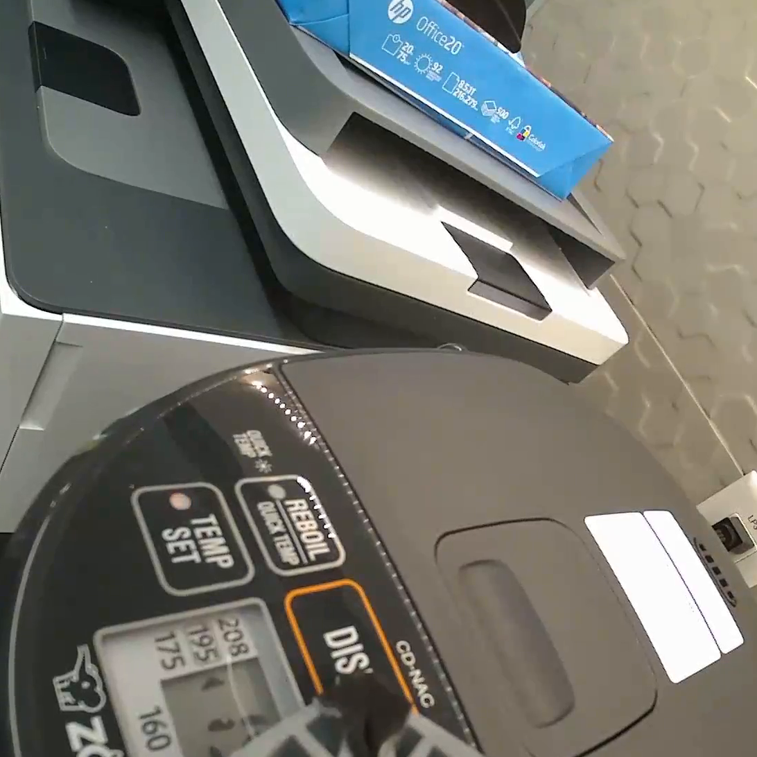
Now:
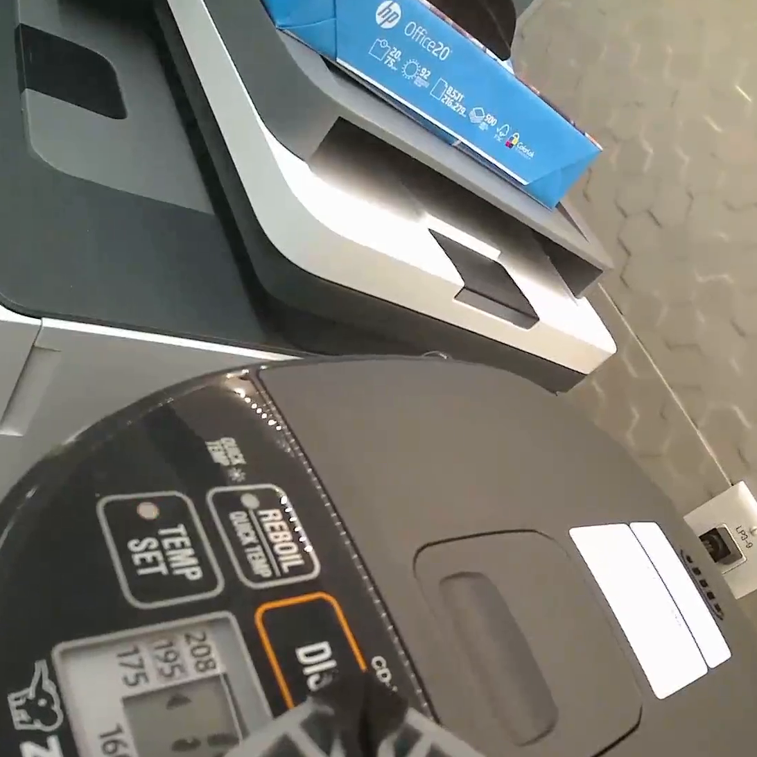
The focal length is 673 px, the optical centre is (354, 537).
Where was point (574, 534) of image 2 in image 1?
[589, 522]
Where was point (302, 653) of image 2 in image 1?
[330, 637]
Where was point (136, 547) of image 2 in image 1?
[169, 537]
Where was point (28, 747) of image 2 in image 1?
[73, 727]
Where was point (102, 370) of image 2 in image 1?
[123, 365]
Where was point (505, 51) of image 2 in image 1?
[515, 44]
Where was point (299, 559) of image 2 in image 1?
[325, 547]
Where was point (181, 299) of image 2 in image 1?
[198, 294]
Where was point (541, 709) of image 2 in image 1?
[559, 692]
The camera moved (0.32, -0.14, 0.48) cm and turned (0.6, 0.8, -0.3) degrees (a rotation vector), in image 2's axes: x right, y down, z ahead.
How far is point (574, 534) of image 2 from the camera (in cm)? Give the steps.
In image 1: (589, 522)
Lens distortion: small
Corrected for the turn = (589, 522) rotated by (-0.6, -0.8, 0.3) degrees = (579, 530)
Disparity in x = 579 − 574 = 5 px, too small to triangulate
Estimated depth ≈ 19.2 cm
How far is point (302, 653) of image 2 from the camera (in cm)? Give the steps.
In image 1: (330, 637)
Lens distortion: small
Corrected for the turn = (330, 637) rotated by (-0.6, -0.8, 0.3) degrees = (320, 644)
Disparity in x = 320 − 302 = 18 px
Pixels from centre = 320 − 354 = -34 px
Depth = (focal length × move right − pixels from centre × move ahead) / disparity = (673 × 0.32 − (-34) × 0.48) / 18 = (215.36 − (-16.32)) / 18 = 231.68 / 18 = 12.9 cm
